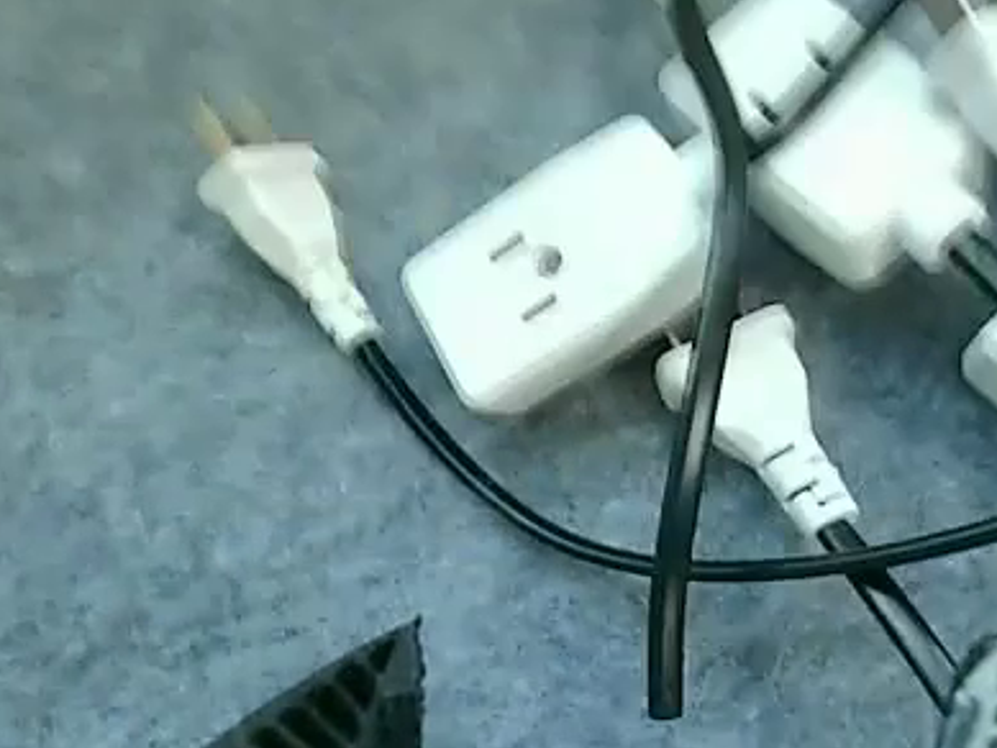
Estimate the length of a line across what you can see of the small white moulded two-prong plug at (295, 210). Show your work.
True span ≈ 2.1 cm
Edge pixels: (254, 249), (323, 184)
Apparent span = √((323 − 254)² + (249 − 184)²) = 95 px
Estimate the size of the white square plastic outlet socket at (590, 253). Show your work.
True span ≈ 5.6 cm
Edge pixels: (437, 352), (688, 192)
Apparent span = √((688 − 437)² + (352 − 192)²) = 298 px
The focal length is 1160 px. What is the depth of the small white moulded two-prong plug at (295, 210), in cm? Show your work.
Depth = focal length × true span ÷ apparent span = 1160 × 2.1 ÷ 95 = 25.6 cm
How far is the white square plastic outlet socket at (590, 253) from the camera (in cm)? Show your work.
Depth = focal length × true span ÷ apparent span = 1160 × 5.6 ÷ 298 = 21.8 cm
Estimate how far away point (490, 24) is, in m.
0.269
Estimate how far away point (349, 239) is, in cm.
25.8
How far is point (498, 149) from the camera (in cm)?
25.8
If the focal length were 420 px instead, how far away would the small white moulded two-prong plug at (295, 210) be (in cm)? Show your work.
Depth = focal length × true span ÷ apparent span = 420 × 2.1 ÷ 95 = 9.3 cm
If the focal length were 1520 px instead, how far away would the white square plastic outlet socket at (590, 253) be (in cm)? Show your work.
Depth = focal length × true span ÷ apparent span = 1520 × 5.6 ÷ 298 = 28.6 cm
